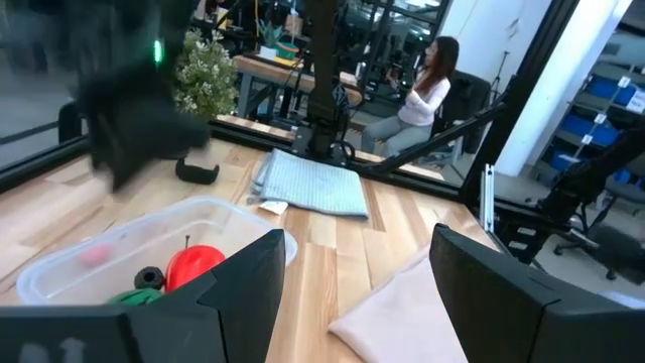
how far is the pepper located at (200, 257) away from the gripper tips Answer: 22.1cm
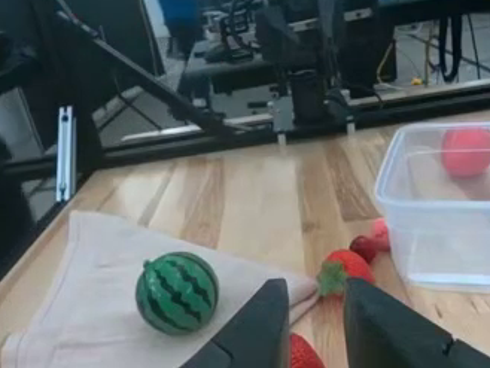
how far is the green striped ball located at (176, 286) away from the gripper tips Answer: 25.6cm
